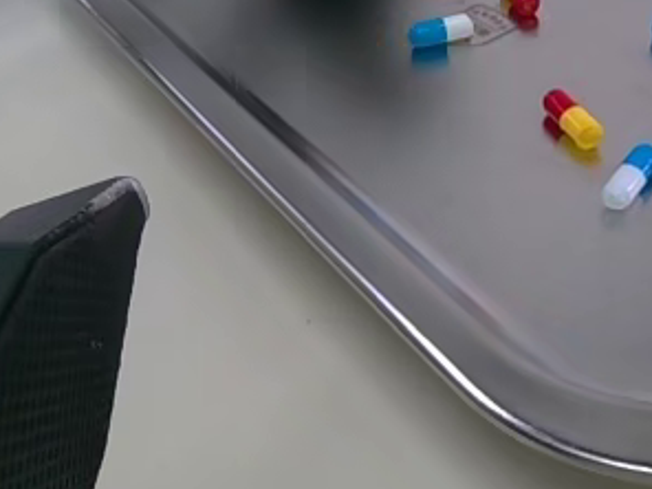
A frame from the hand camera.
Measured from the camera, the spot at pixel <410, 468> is 16.7 cm away.
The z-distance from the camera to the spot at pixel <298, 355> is 18.9 cm.
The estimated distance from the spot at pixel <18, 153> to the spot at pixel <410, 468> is 15.6 cm.
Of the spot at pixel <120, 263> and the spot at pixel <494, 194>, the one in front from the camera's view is the spot at pixel <120, 263>.
